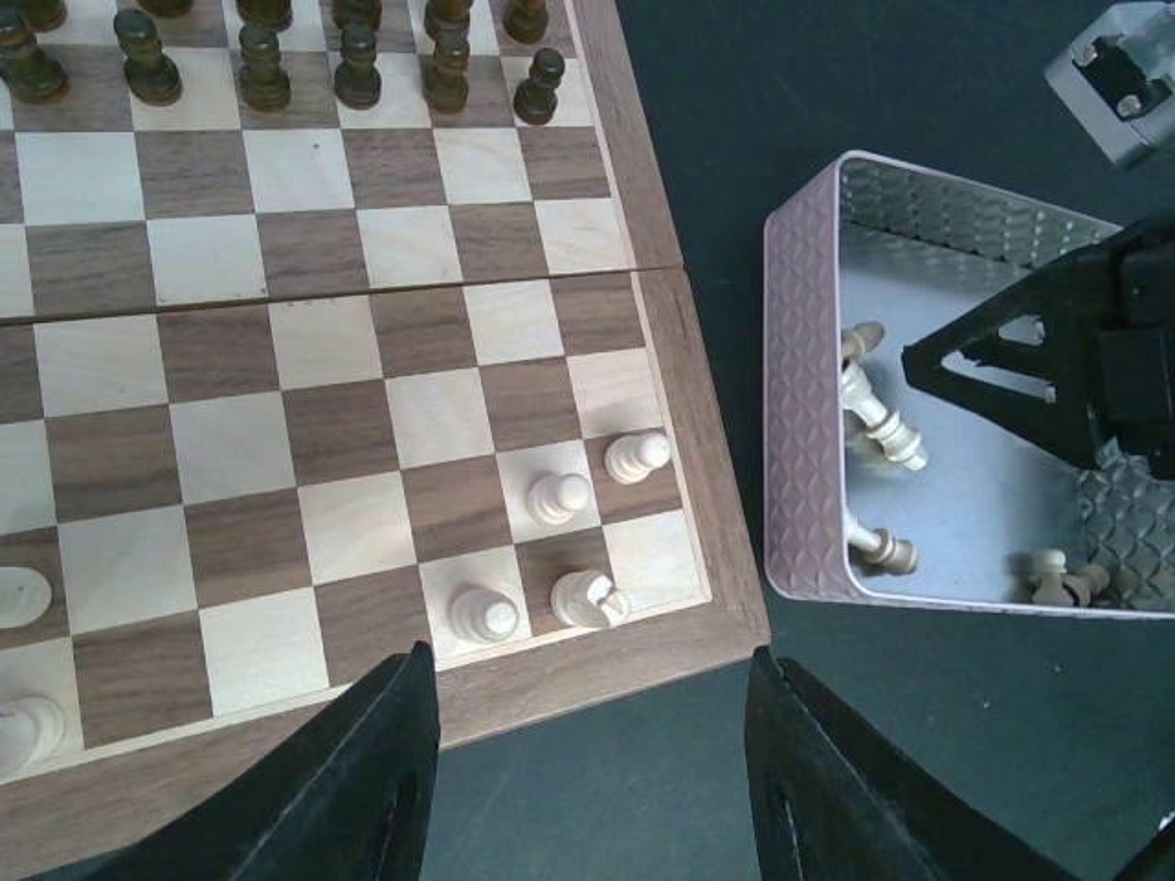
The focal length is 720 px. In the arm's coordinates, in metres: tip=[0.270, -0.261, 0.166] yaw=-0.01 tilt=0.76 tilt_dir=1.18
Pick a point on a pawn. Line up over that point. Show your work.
Pawn: at (153, 74)
Where the gripper would land: (450, 656)
Offset right in the picture ≈ -0.100 m
Offset up in the picture ≈ 0.168 m
Picture right, in the arm's axes = (cos(yaw), sin(yaw)) = (cos(-0.01), sin(-0.01)) = (1.000, -0.010)
Picture up, in the arm's axes = (-sin(yaw), cos(yaw)) = (0.010, 1.000)
Move = offset right × picture right + offset up × picture up = -0.100 × (1.000, -0.010) + 0.168 × (0.010, 1.000) = (-0.098, 0.169) m
Target = tip + move = (0.270, -0.261) + (-0.098, 0.169) = (0.172, -0.092) m
Distance to move = √((-0.098)² + 0.169²) = 0.195 m
Lined up to begin with (within 0.02 m)? 0.195 ≥ 0.02, so no
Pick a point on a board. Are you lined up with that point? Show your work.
Board: at (129, 197)
Where the gripper would land: (450, 656)
Offset right in the picture ≈ -0.103 m
Offset up in the picture ≈ 0.132 m
Picture right, in the arm's axes = (cos(yaw), sin(yaw)) = (cos(-0.01), sin(-0.01)) = (1.000, -0.010)
Picture up, in the arm's axes = (-sin(yaw), cos(yaw)) = (0.010, 1.000)
Move = offset right × picture right + offset up × picture up = -0.103 × (1.000, -0.010) + 0.132 × (0.010, 1.000) = (-0.102, 0.133) m
Target = tip + move = (0.270, -0.261) + (-0.102, 0.133) = (0.168, -0.128) m
Distance to move = √((-0.102)² + 0.133²) = 0.168 m
Lined up (within 0.02 m)? 0.168 ≥ 0.02, so no
